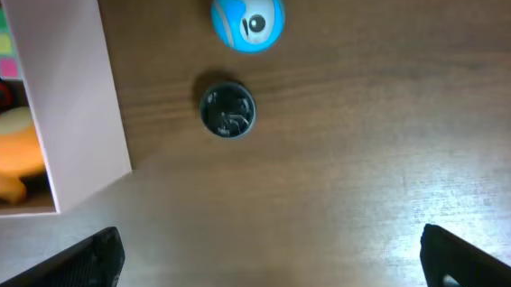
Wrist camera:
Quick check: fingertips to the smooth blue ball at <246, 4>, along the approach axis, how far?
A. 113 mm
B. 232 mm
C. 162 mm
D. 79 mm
C.

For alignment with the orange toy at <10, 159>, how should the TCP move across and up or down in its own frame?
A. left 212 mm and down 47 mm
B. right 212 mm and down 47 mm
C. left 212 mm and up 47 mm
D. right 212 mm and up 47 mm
A.

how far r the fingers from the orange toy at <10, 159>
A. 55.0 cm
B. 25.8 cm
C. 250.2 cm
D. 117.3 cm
B.

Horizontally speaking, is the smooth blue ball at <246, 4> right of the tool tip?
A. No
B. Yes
A.

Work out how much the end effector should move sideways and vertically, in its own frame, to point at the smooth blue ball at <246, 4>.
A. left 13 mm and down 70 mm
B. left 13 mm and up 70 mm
B.

